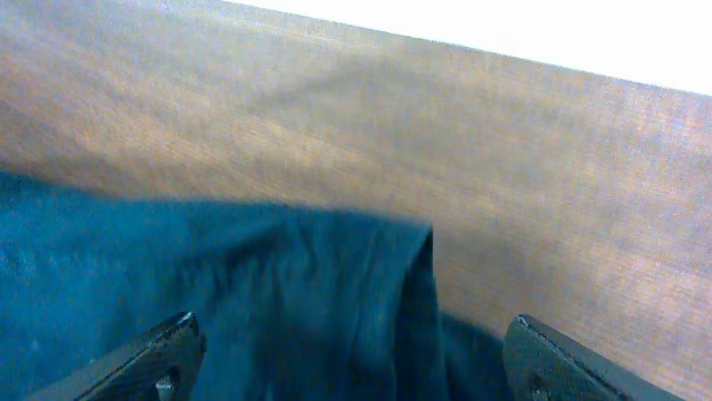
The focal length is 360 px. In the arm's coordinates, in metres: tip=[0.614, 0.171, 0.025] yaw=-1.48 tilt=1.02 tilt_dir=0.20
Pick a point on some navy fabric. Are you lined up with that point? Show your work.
Navy fabric: pixel (303, 282)
Going straight down, the gripper lands at: (368, 353)
Gap right in the image: about -0.026 m
Gap up in the image: about 0.026 m
Image right, in the arm's axes = (cos(yaw), sin(yaw)) = (cos(-1.48), sin(-1.48)) = (0.091, -0.996)
Image up, in the arm's axes = (-sin(yaw), cos(yaw)) = (0.996, 0.091)
Move = gap right * image right + gap up * image up = -0.026 * (0.091, -0.996) + 0.026 * (0.996, 0.091) = (0.024, 0.028) m
Goal = tip + move = (0.614, 0.171) + (0.024, 0.028) = (0.638, 0.199) m
Distance to move = sqrt(0.024^2 + 0.028^2) = 0.037 m
Lined up (within 0.02 m)? 0.037 >= 0.02, so no
